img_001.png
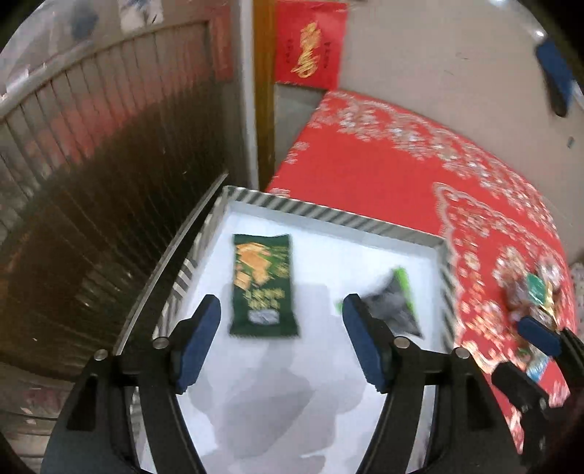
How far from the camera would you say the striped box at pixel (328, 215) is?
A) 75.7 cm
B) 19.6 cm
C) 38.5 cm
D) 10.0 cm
B
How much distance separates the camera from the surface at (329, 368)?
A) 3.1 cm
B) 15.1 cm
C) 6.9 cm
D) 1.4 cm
B
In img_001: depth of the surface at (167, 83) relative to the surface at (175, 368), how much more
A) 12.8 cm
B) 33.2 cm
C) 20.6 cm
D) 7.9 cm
C
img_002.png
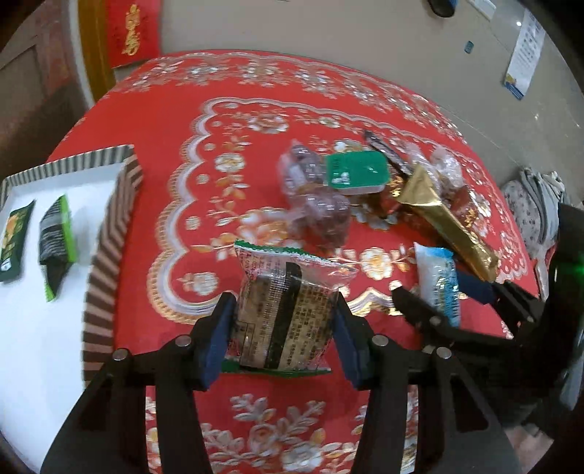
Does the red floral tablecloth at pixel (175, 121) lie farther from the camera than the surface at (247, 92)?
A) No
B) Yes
A
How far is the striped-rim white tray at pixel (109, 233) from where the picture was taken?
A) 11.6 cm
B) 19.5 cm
A
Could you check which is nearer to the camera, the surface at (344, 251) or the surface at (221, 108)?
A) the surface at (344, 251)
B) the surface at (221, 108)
A
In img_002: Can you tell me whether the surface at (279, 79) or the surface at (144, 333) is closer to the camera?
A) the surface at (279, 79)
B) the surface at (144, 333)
B
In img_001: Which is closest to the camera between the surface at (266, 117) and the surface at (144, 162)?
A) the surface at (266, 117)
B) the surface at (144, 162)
B
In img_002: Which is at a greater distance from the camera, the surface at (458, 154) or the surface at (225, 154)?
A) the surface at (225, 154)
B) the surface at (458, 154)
B
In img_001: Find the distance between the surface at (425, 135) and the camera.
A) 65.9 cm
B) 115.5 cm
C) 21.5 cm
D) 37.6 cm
D
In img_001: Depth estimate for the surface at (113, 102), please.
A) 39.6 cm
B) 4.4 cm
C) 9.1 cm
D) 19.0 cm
D
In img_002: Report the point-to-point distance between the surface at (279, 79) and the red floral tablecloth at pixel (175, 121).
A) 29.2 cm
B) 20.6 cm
B
